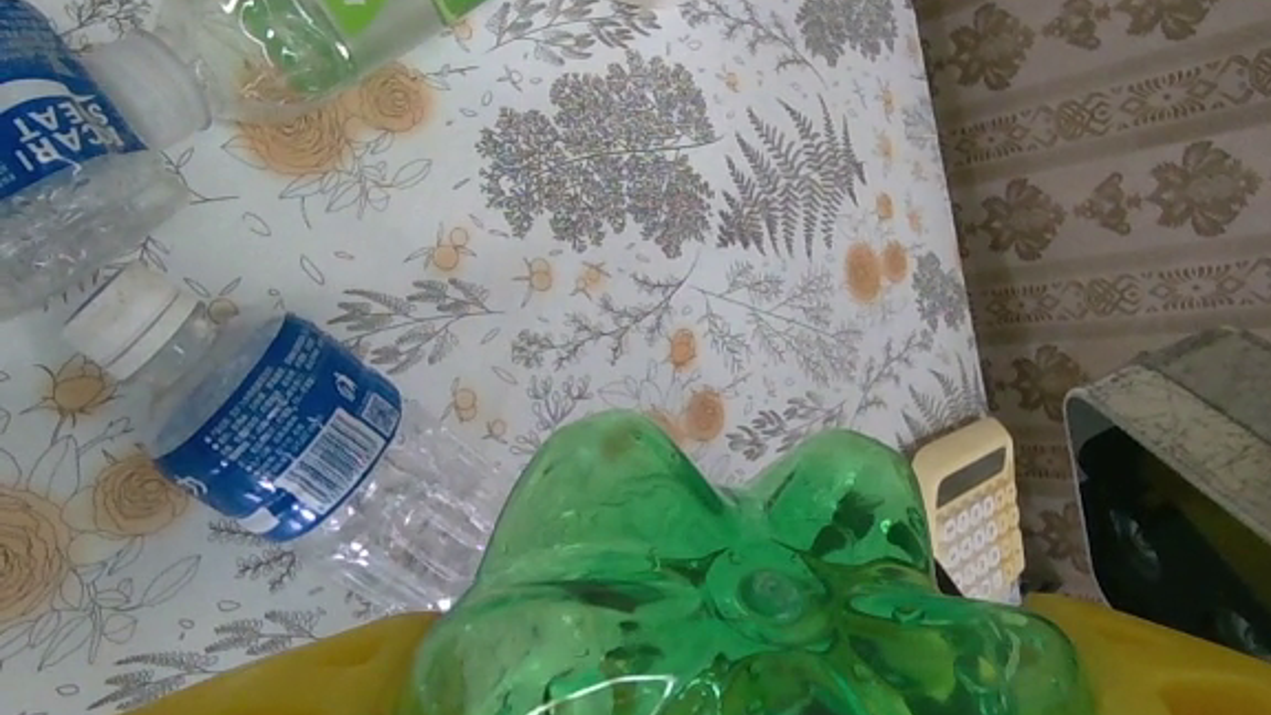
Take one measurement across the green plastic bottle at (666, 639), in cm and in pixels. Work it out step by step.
Real size: about 5.7 cm
Endpoints: (429, 639), (1064, 639)
Size in pixels = 1064 - 429 = 635 px
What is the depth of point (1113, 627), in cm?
8.3
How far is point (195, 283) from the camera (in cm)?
29.4
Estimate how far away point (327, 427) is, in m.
0.259
